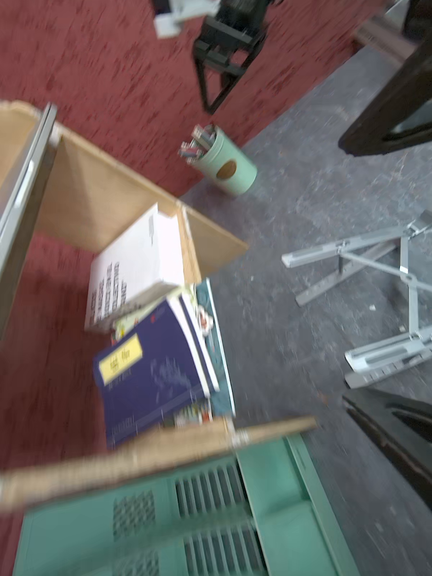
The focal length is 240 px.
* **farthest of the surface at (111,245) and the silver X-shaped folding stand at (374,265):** the surface at (111,245)
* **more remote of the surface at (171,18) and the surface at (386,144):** the surface at (171,18)
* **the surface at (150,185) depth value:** 411 mm
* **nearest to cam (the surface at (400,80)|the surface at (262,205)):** the surface at (400,80)
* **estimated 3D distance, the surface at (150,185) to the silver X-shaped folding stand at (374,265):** 352 mm
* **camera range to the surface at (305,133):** 596 mm
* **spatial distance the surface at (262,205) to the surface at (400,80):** 587 mm
